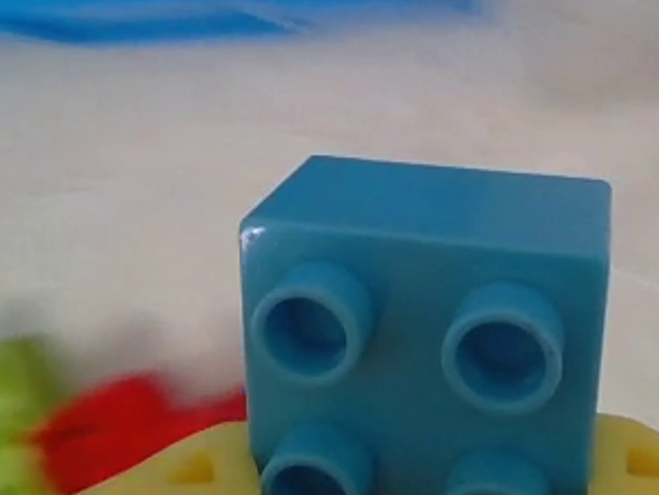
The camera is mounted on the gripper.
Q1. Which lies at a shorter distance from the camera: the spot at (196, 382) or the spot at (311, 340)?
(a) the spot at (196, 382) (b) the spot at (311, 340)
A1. (b)

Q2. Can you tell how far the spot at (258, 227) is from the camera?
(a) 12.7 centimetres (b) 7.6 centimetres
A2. (b)

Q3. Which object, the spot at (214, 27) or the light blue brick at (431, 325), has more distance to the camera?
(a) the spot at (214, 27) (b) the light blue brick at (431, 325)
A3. (a)

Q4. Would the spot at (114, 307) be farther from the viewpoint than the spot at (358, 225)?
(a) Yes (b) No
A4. (a)

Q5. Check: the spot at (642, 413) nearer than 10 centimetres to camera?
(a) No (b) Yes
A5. (a)

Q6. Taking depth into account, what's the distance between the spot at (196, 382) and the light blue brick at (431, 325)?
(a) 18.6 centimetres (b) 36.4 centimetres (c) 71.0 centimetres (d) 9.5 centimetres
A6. (a)

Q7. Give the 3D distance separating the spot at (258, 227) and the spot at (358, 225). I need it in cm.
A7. 0.9 centimetres.

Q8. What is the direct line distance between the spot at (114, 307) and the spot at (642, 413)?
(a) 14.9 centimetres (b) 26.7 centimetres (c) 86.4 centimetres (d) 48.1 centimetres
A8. (a)

